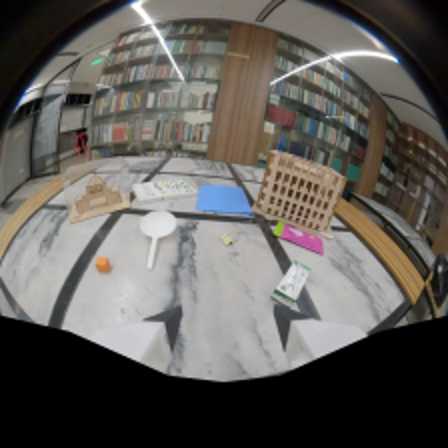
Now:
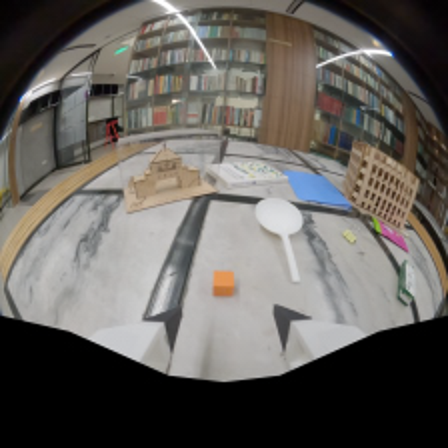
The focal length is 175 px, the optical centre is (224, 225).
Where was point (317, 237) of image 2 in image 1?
[190, 239]
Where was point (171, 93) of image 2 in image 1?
[130, 110]
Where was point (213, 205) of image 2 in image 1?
[122, 217]
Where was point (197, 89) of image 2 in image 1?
[152, 106]
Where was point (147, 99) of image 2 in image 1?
[109, 114]
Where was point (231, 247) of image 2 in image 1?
[119, 245]
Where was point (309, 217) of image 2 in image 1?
[194, 224]
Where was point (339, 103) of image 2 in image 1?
[291, 113]
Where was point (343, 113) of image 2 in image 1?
[295, 123]
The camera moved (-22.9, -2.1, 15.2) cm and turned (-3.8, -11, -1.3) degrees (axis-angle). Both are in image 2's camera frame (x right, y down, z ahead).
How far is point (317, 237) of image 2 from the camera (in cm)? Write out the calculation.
Same point in image 1: (190, 239)
Lens distortion: too large to triangulate
Depth ~ 38.8 cm
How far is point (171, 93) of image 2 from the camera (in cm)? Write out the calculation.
Same point in image 1: (130, 110)
Lens distortion: too large to triangulate
Depth ~ 170.2 cm
